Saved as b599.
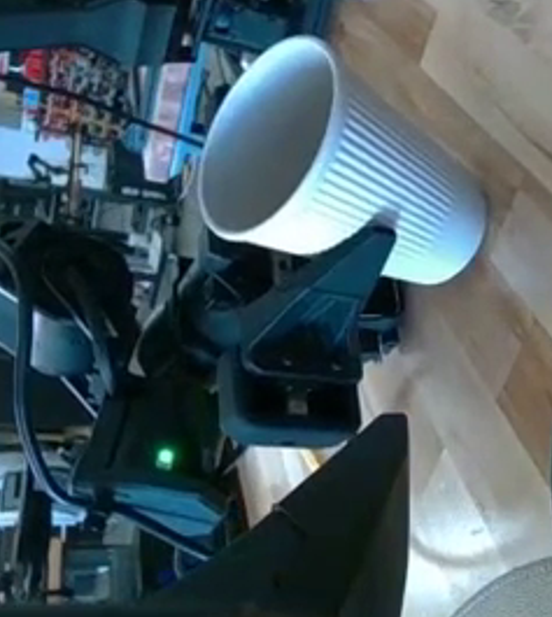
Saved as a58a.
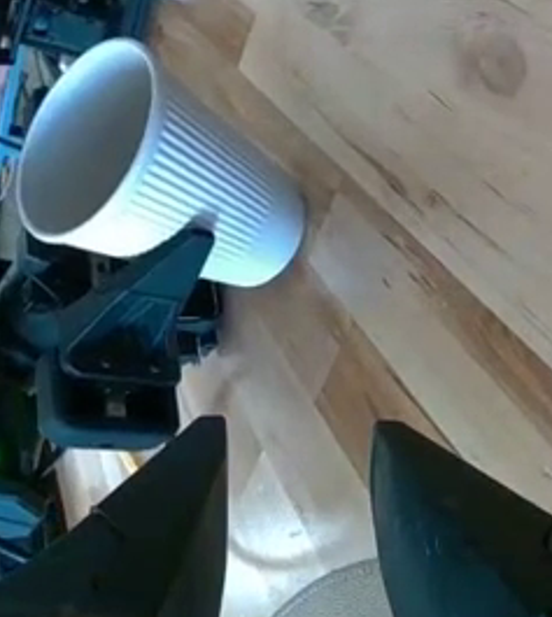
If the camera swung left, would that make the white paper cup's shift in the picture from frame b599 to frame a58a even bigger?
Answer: no
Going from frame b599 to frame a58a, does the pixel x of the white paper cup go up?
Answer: no
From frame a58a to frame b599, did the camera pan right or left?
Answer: left
